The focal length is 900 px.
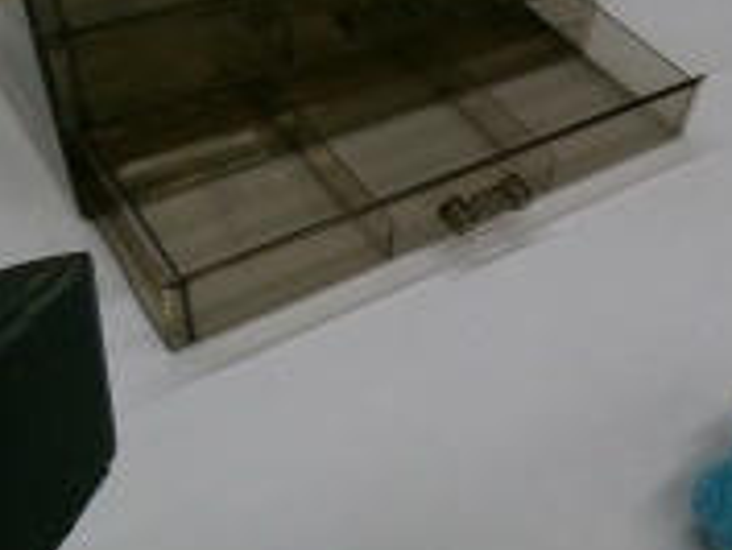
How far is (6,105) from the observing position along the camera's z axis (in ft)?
1.193

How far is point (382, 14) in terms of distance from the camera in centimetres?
32.8

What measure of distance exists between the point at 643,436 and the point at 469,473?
0.182 ft

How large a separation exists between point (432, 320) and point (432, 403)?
0.033 m

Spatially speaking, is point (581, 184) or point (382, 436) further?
point (581, 184)

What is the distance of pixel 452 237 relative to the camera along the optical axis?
320 mm

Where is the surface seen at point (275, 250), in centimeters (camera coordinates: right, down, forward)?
(-2.6, -0.7, 27.5)

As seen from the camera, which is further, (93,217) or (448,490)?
(93,217)

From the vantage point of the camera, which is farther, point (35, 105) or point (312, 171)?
point (312, 171)

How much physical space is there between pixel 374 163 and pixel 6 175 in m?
0.130

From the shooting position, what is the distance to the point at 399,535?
239mm

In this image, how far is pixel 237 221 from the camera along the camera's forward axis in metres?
0.319

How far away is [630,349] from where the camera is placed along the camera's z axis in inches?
11.27

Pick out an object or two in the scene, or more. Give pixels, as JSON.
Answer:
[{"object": "bottom drawer", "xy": [428, 159]}]

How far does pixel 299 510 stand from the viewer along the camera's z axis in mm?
243

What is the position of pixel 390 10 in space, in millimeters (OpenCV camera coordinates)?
(10, -96, 328)

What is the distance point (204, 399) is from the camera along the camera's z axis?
0.879ft

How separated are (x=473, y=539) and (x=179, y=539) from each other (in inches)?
3.00
